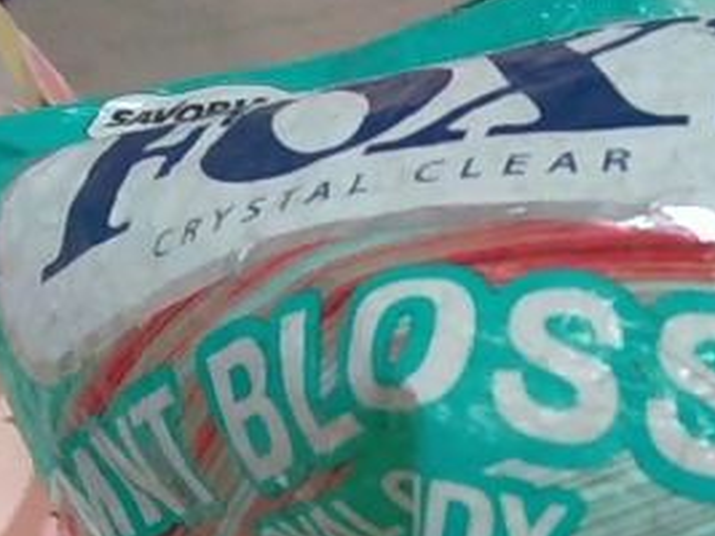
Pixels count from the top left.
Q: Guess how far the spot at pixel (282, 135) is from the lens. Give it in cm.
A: 9
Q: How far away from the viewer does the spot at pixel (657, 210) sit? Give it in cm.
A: 6
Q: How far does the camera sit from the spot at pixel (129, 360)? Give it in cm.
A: 8
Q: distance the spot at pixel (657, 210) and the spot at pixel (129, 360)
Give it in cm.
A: 4
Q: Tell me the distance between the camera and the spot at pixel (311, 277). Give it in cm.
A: 7
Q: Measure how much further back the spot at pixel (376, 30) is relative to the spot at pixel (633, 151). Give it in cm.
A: 55
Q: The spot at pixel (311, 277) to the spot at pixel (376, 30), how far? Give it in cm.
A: 57
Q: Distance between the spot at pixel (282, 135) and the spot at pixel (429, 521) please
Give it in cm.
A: 4
